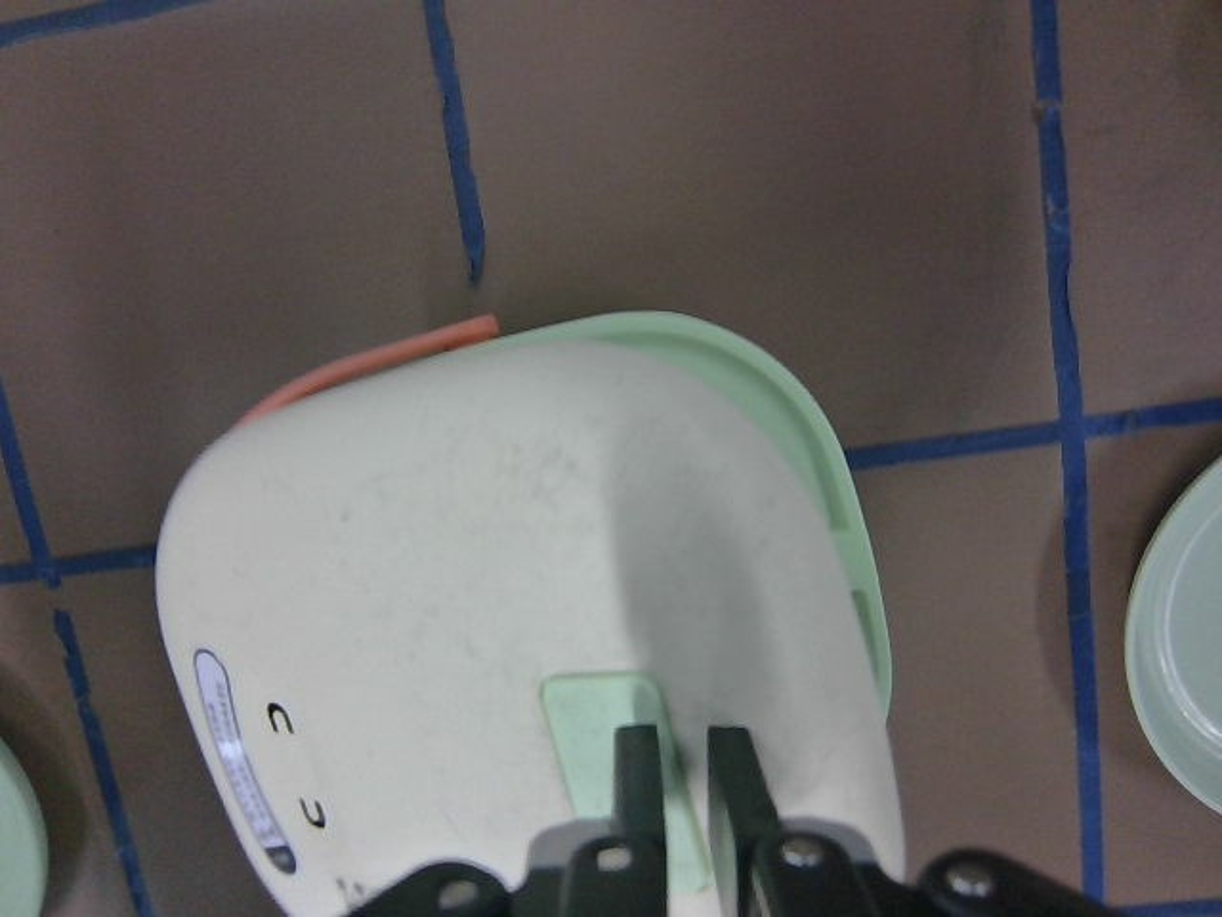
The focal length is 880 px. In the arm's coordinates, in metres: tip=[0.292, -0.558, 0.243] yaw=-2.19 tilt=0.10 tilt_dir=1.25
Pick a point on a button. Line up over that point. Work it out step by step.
Button: at (590, 726)
Spot straight below the gripper: (684, 740)
Offset right in the picture ≈ -0.020 m
Offset up in the picture ≈ -0.001 m
Picture right, in the arm's axes = (cos(yaw), sin(yaw)) = (cos(-2.19), sin(-2.19)) = (-0.580, -0.814)
Picture up, in the arm's axes = (-sin(yaw), cos(yaw)) = (0.814, -0.580)
Move = offset right * picture right + offset up * picture up = -0.020 * (-0.580, -0.814) + (-0.001) * (0.814, -0.580) = (0.011, 0.017) m
Goal = tip + move = (0.292, -0.558) + (0.011, 0.017) = (0.303, -0.541) m
Distance to move = sqrt(0.011^2 + 0.017^2) = 0.02025 m
Lined up to begin with (within 0.02 m)? 0.02025 >= 0.02, so no
